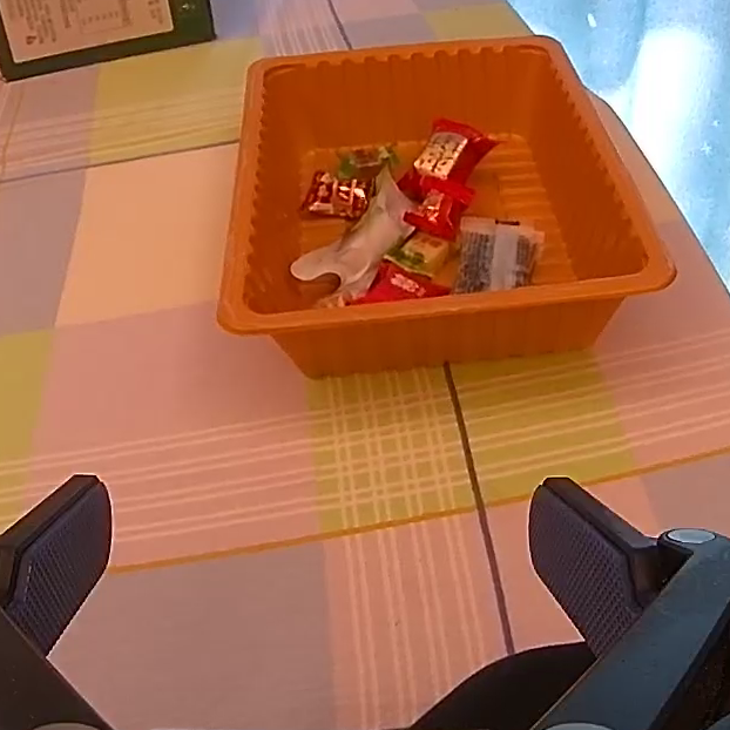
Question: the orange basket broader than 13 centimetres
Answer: Yes

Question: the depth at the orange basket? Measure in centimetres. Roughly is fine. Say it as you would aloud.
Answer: Fifty-five centimetres

